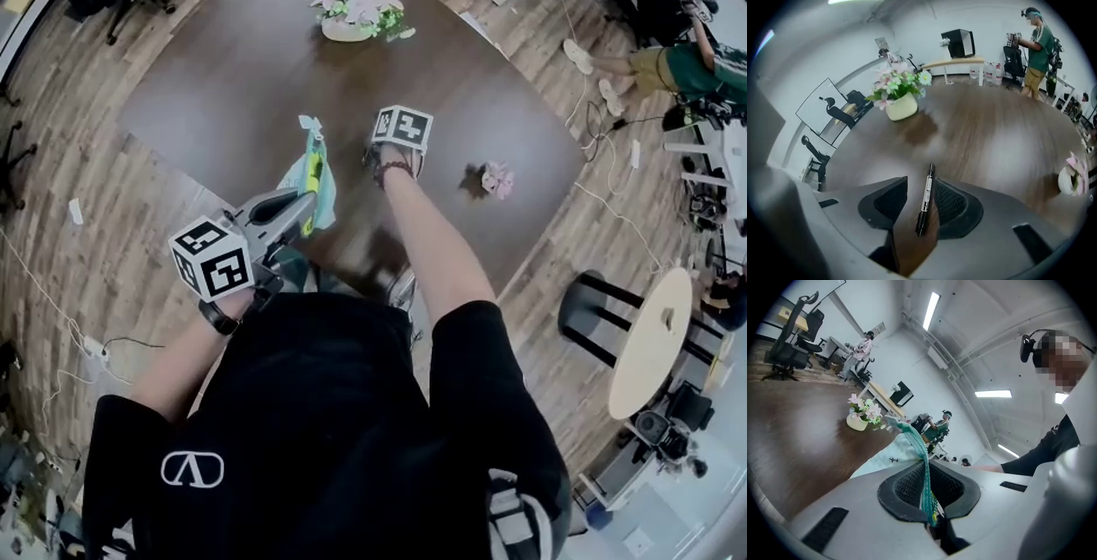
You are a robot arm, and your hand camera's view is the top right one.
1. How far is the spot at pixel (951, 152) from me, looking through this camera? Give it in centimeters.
17.8 centimeters
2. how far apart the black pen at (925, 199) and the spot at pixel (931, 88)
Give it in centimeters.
48.9 centimeters
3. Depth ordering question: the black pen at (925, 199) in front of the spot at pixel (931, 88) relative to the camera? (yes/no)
yes
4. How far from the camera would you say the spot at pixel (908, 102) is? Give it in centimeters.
28.0 centimeters
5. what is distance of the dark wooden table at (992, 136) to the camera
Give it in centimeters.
16.2 centimeters
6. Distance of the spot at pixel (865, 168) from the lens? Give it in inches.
9.0 inches
